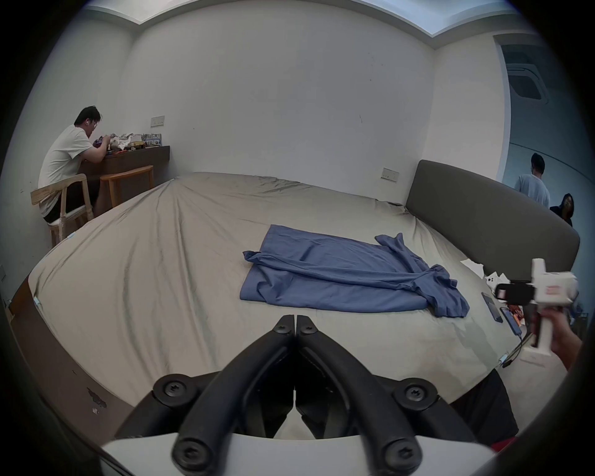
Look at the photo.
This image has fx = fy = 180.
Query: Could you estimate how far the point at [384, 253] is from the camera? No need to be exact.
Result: 61cm.
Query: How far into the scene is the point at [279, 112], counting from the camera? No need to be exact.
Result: 113cm.
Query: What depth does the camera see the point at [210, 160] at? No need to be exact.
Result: 128cm.
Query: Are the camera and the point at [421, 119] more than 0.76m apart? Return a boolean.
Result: True
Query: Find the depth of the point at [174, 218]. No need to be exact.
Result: 55cm.
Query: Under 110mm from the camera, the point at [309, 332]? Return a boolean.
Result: True
